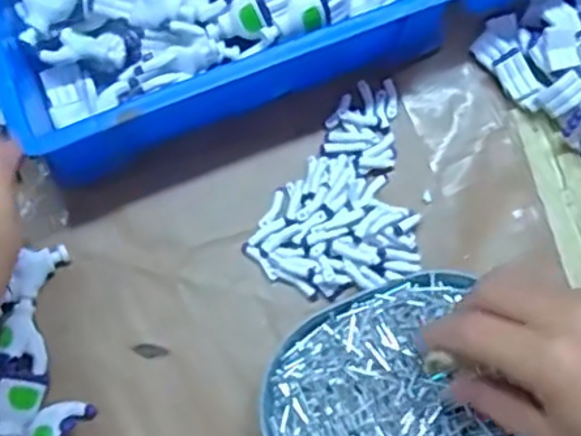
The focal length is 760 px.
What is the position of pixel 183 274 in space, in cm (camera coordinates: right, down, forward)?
(-5.8, 3.0, 40.9)

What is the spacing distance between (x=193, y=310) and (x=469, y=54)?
0.220 meters

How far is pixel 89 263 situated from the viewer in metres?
0.409

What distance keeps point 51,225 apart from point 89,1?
13.0 centimetres

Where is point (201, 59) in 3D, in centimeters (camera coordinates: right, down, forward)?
(-5.0, -9.0, 41.8)

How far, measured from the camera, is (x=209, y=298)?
0.407 m

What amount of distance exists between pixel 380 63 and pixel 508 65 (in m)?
0.072

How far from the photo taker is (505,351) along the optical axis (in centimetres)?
31.4

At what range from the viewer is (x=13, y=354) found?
0.380m

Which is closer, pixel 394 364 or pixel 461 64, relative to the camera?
pixel 394 364

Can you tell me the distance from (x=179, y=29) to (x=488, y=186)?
195 millimetres

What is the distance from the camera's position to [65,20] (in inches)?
16.15

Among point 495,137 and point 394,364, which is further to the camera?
point 495,137

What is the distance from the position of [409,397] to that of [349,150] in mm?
136

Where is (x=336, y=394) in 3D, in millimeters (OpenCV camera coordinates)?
(21, 86, 380)

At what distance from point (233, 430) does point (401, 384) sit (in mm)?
88

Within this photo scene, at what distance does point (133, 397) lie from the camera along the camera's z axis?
397mm

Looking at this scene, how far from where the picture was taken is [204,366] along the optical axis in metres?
0.400

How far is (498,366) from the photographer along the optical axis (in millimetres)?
317

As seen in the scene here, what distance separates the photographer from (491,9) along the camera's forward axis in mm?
451
